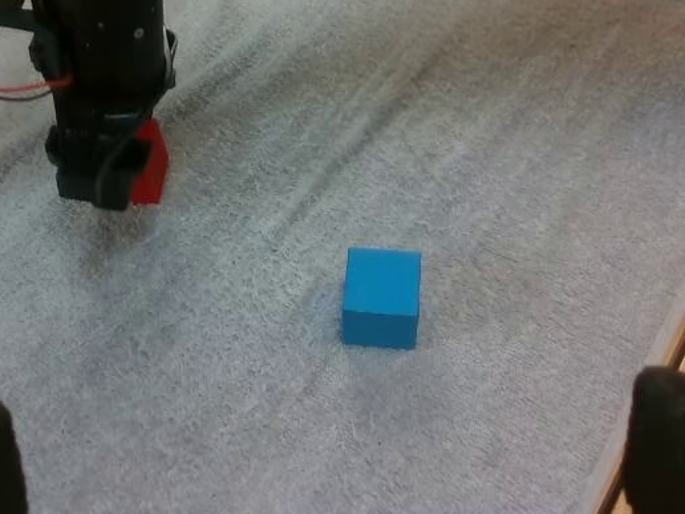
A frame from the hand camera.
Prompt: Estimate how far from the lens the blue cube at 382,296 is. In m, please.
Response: 0.42 m

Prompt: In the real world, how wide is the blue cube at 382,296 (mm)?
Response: 39 mm

